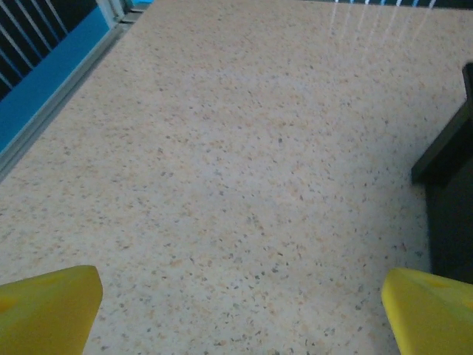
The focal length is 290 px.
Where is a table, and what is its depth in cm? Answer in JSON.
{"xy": [222, 148], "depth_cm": 24.6}
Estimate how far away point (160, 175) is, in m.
0.23
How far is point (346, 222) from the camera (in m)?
0.20
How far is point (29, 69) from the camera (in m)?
0.35
